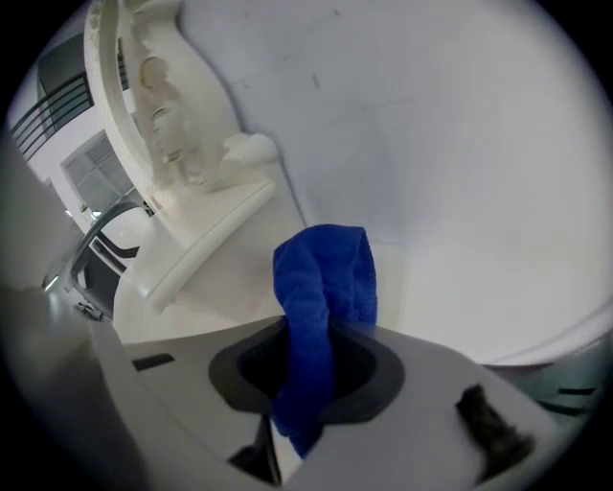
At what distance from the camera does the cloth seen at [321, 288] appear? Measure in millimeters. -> 102
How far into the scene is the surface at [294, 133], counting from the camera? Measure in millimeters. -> 105
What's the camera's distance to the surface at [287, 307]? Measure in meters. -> 0.098
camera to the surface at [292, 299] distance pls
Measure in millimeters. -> 99
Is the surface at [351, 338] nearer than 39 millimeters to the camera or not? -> nope
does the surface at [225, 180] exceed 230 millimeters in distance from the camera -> nope
